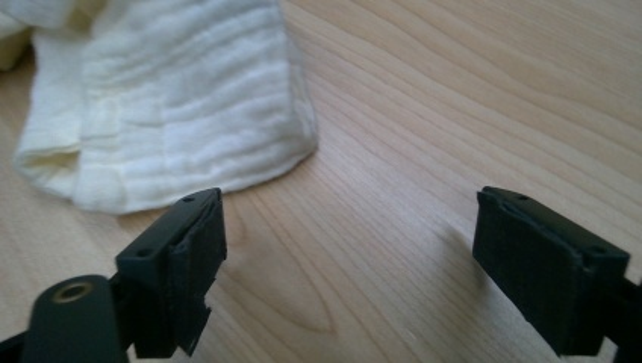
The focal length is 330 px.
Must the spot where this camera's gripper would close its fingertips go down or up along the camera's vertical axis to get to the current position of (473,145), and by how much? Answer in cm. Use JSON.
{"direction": "up", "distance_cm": 2.0}

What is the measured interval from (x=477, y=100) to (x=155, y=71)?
4.82 inches

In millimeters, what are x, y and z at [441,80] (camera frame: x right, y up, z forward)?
(50, 42, 137)

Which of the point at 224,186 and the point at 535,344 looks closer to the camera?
the point at 535,344

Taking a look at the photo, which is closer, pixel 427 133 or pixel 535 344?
pixel 535 344

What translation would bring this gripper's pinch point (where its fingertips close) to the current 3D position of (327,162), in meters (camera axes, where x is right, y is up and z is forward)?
(-0.006, 0.013, 0.009)

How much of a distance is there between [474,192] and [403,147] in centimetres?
2.9

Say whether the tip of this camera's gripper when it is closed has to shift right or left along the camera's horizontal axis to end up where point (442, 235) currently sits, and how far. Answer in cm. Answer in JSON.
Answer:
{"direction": "right", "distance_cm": 3.1}

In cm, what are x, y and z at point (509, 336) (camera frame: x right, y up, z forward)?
(5.4, -4.4, 9.3)

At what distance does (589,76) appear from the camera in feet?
0.444

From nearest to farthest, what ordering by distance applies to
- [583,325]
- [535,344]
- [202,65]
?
[583,325] → [535,344] → [202,65]

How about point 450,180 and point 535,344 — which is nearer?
point 535,344

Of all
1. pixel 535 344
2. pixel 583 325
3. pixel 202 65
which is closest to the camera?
pixel 583 325

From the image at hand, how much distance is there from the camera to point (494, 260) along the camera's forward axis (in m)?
0.082

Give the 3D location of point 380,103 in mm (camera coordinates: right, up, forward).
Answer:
(24, 31, 133)

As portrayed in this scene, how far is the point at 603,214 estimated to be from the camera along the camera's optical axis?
0.356 feet

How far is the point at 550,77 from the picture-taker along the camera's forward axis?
0.136 metres

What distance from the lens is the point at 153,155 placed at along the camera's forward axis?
0.114 metres

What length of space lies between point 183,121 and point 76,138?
0.039 metres

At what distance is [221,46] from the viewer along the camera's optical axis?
110 millimetres

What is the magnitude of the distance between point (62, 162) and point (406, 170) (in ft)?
0.411

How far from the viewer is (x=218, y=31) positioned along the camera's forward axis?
109 mm

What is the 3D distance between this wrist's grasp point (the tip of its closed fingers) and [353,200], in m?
0.003

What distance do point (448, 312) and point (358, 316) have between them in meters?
0.027

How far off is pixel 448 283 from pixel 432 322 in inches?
0.51

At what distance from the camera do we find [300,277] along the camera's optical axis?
0.336ft

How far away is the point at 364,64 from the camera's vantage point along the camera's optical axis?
0.468ft
